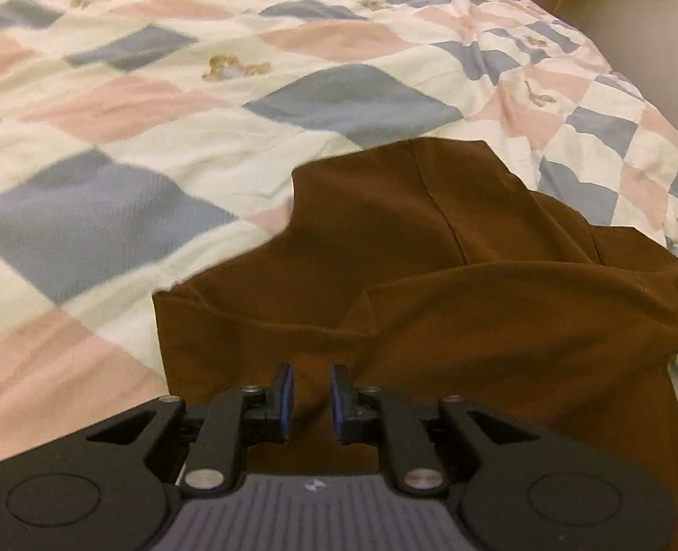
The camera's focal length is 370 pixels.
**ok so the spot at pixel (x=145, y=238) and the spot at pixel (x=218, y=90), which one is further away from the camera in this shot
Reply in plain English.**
Seen from the camera, of the spot at pixel (x=145, y=238) and the spot at pixel (x=218, y=90) the further one is the spot at pixel (x=218, y=90).

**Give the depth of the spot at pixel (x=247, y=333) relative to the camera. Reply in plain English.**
The distance from the camera to the spot at pixel (x=247, y=333) is 18.4 cm.

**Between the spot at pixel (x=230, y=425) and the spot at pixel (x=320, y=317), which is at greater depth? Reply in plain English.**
Between the spot at pixel (x=230, y=425) and the spot at pixel (x=320, y=317), the more distant from the lens is the spot at pixel (x=320, y=317).

